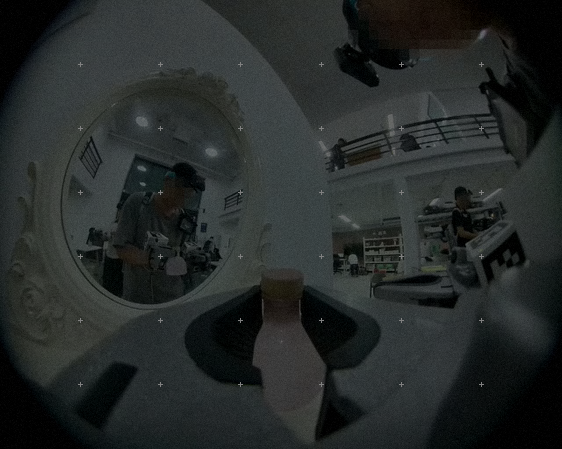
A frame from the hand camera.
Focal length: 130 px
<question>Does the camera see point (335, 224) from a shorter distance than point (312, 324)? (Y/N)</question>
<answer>N</answer>
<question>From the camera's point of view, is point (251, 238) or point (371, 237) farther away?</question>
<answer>point (371, 237)</answer>
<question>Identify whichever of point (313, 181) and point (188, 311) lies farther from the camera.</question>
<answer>point (313, 181)</answer>
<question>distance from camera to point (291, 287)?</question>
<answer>97 mm</answer>
